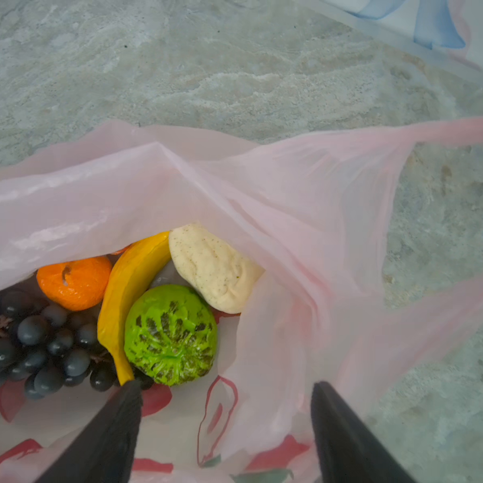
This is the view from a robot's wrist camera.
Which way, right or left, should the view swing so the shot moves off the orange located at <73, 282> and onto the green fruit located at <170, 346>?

Right

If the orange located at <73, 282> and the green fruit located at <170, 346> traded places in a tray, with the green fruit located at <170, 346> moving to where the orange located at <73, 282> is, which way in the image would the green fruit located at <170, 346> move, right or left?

Left

